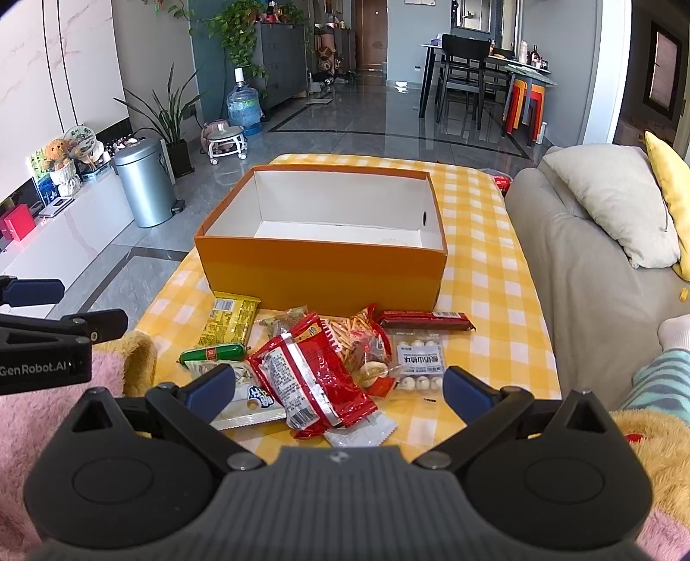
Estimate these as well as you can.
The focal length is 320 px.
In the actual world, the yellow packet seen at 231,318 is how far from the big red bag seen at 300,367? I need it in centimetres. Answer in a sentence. The segment joining the yellow packet seen at 231,318 and the big red bag seen at 300,367 has a length of 14.1 cm.
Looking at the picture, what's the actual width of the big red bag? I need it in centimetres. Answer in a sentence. Side to side, the width of the big red bag is about 7.2 cm.
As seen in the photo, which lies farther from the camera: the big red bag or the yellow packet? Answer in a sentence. Looking at the big red bag and the yellow packet, the one further back is the yellow packet.
